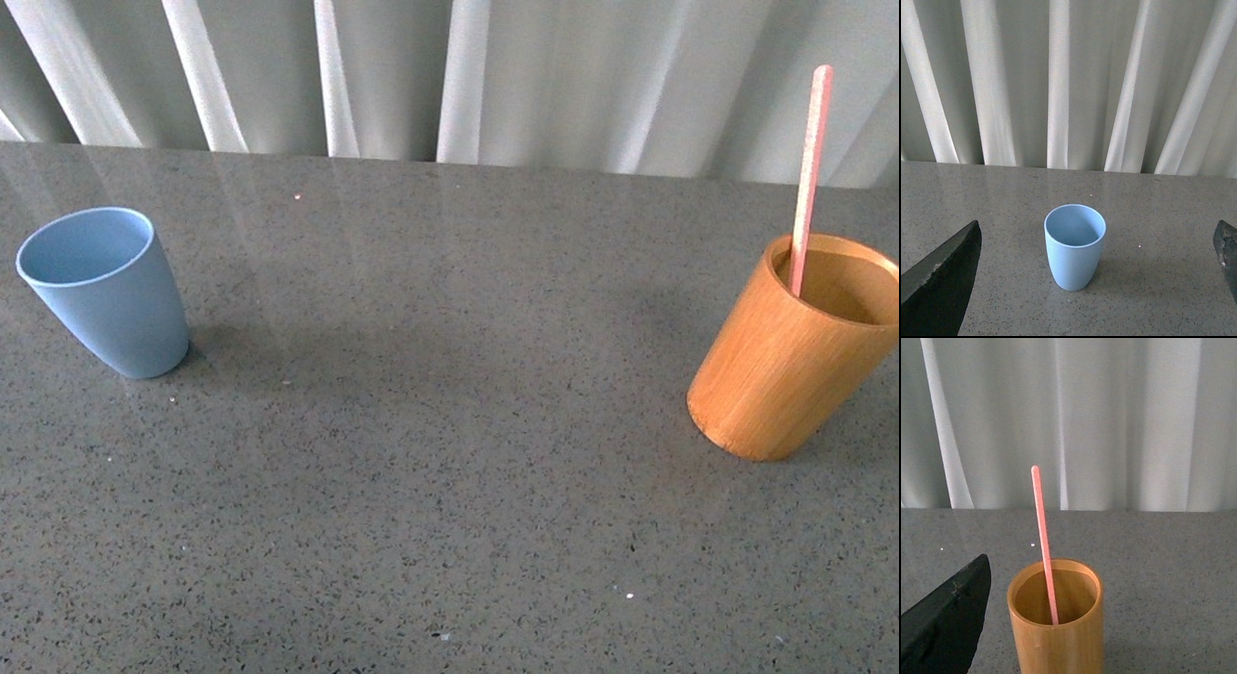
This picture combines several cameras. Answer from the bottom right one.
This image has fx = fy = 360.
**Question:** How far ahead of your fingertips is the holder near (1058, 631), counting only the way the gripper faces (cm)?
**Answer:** Roughly 10.8cm.

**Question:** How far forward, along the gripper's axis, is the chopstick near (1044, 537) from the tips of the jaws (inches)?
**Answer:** Roughly 7.2in.

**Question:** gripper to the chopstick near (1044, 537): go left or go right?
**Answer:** Left.

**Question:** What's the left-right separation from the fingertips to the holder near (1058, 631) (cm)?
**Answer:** 4.3cm to the left.

